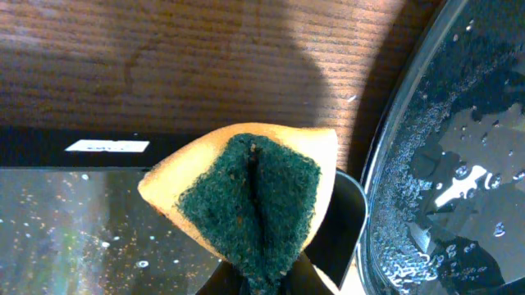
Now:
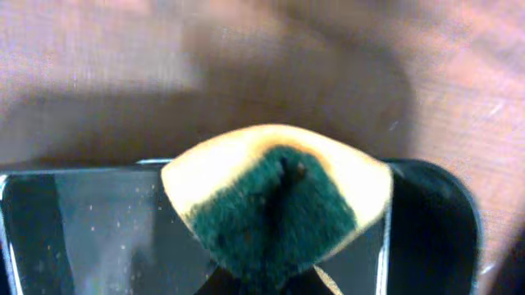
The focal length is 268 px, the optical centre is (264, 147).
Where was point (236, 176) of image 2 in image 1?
moved
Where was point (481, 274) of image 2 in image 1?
[348, 107]
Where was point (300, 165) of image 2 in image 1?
moved
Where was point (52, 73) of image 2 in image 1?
out of view
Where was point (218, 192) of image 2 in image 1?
moved
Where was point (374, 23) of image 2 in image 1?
out of view
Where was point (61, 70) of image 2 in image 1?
out of view
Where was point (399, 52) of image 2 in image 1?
out of view
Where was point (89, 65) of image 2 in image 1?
out of view
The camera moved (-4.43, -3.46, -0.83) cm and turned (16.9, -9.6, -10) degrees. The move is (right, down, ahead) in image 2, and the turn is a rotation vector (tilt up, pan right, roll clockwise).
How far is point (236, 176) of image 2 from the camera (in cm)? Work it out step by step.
Match in image 1: it moved, so can't triangulate
Depth ≈ 7.2 cm
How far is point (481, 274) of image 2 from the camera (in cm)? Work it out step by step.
Match in image 1: (348, 107)
Lens distortion: small
Corrected for the turn = (348, 107) rotated by (-16.9, 9.6, 10) degrees = (401, 207)
Disparity in x = 401 - 481 = -80 px
Pixels from centre = 401 - 264 = 137 px
Depth = (focal length · move right - pixels from centre · move ahead) / disparity = (268 · (-4.43) - 137 · (-0.83)) / (-80) = (-1187.24 - (-113.71)) / (-80) = -1073.53 / (-80) = 13.4 cm
